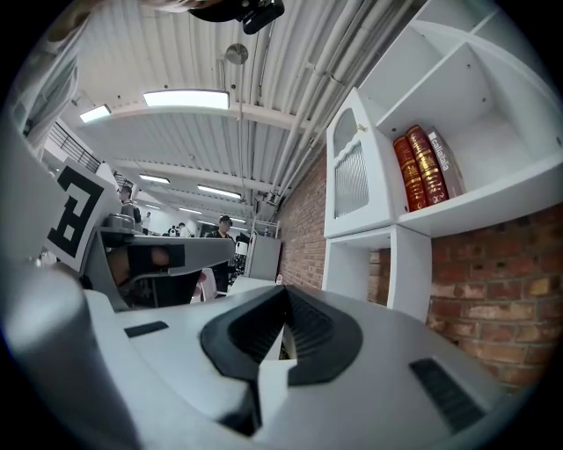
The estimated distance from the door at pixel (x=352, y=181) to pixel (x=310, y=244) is 1.08 meters.
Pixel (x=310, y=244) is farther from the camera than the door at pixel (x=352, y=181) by 1.00 meters.
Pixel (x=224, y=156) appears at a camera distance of 2.55 meters.
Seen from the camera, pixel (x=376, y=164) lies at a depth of 0.30 meters.
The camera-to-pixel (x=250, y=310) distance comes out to 0.07 meters.
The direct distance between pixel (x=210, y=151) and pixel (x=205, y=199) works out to 2.21 meters.
